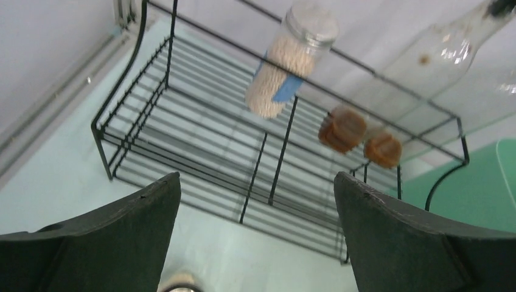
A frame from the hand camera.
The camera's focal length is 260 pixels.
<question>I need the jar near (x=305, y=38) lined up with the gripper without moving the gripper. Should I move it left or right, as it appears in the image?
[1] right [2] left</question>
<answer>[2]</answer>
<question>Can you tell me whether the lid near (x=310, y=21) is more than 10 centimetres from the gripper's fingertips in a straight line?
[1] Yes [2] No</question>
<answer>[1]</answer>
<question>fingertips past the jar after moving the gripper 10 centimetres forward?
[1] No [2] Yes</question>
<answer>[1]</answer>
